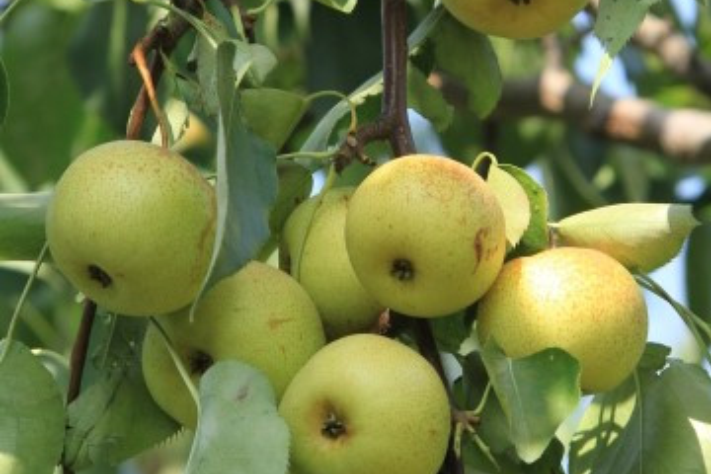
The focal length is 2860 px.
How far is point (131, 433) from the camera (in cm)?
96.2
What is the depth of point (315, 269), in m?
0.95
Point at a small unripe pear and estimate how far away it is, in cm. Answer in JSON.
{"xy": [133, 228], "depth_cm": 88.9}
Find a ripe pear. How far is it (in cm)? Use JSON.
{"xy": [232, 332], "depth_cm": 91.1}
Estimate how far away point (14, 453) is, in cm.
92.6
